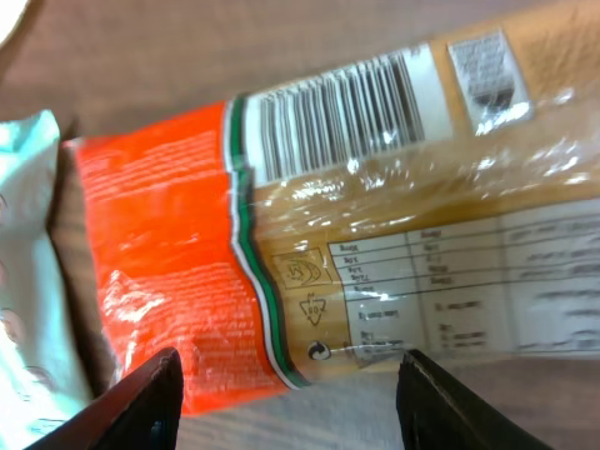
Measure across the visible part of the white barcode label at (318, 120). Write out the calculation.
Physical size ≈ 4.7 cm
Opposite edges: (246, 139), (442, 90)
Size in pixels = √((442 - 246)² + (139 - 90)²) = 202 px
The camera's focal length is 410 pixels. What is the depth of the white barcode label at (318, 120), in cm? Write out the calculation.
Distance from the camera = focal length · physical size / size in pixels = 410 · 4.7 / 202 = 9.5 cm
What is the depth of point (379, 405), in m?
0.12
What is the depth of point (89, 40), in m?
0.14
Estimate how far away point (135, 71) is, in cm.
13.8
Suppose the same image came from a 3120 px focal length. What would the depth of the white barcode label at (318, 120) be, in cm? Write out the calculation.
Distance from the camera = focal length · physical size / size in pixels = 3120 · 4.7 / 202 = 72.6 cm
